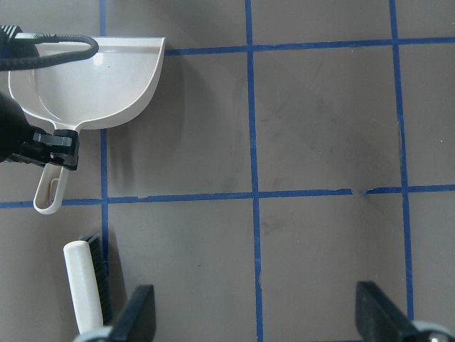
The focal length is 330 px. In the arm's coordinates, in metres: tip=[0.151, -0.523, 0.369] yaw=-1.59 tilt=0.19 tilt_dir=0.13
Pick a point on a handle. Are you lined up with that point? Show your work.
Handle: at (50, 194)
Where the gripper would land: (244, 229)
Offset right in the image ≈ -0.265 m
Offset up in the image ≈ 0.058 m
Image right, in the arm's axes = (cos(yaw), sin(yaw)) = (cos(-1.59), sin(-1.59)) = (-0.019, -1.000)
Image up, in the arm's axes = (-sin(yaw), cos(yaw)) = (1.000, -0.019)
Move = offset right × image right + offset up × image up = -0.265 × (-0.019, -1.000) + 0.058 × (1.000, -0.019) = (0.063, 0.264) m
Goal = tip + move = (0.151, -0.523) + (0.063, 0.264) = (0.214, -0.259) m
Length of the move = √(0.063² + 0.264²) = 0.271 m
Lined up (within 0.02 m)? 0.271 ≥ 0.02, so no
